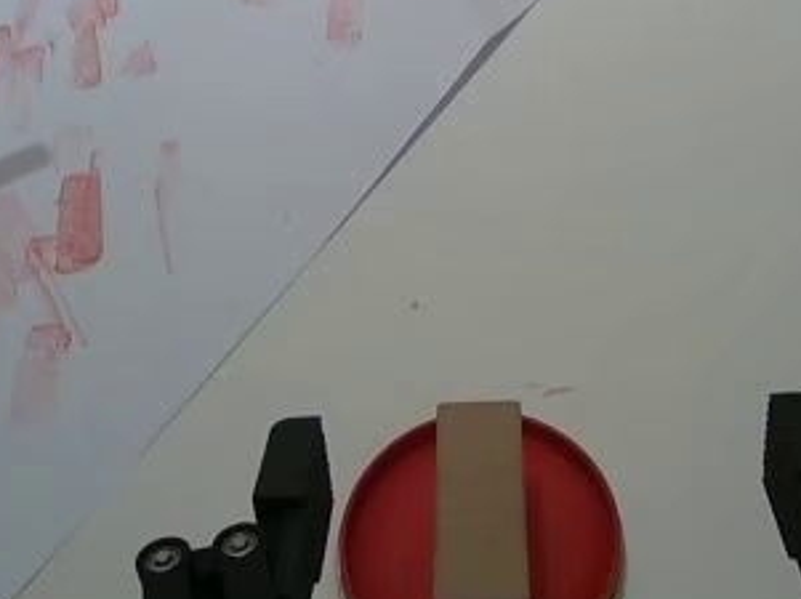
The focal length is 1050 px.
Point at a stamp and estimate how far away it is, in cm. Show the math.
Pixel: (480, 525)
Endpoints: (435, 535), (528, 535)
Size in pixels = 528 - 435 = 93 px
Real size ≈ 1.8 cm
Depth = focal length * real size / size in pixels = 1050 * 1.8 / 93 = 20.3 cm
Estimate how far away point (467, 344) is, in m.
0.294
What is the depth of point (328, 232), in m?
0.324
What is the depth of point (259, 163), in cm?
34.5
